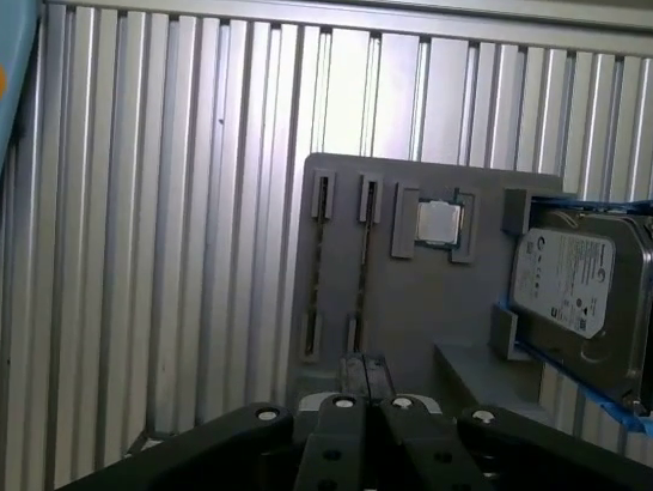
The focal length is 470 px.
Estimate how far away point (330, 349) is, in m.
0.377
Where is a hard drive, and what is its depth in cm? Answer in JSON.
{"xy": [599, 316], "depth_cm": 26.3}
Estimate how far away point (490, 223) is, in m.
0.374
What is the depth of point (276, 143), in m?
0.374
